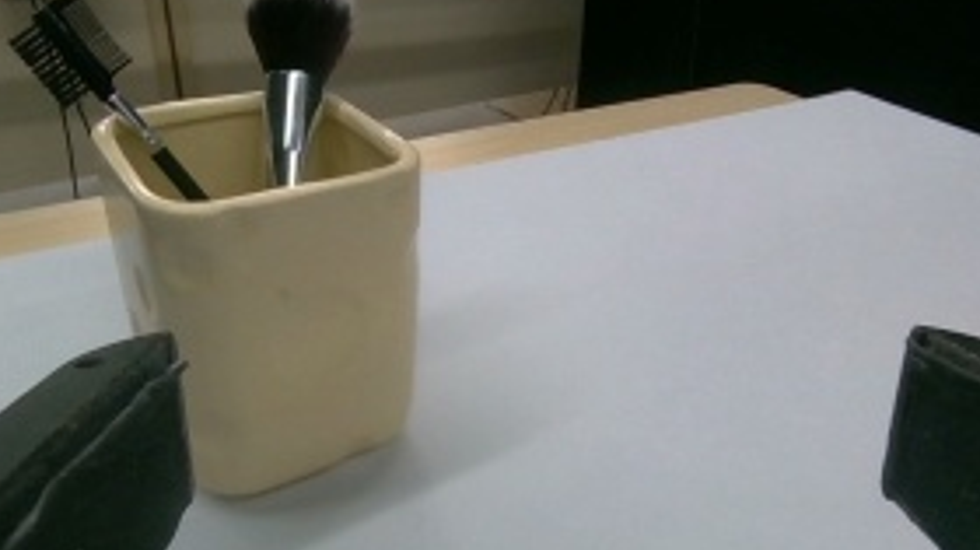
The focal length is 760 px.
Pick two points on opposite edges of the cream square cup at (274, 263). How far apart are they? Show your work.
Physical span ≈ 13.0 cm
Edge pixels: (248, 97), (308, 475)
Span in pixels = √((308 − 248)² + (475 − 97)²) = 383 px
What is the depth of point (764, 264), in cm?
40.5
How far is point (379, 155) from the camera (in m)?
0.239
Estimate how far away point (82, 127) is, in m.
1.345
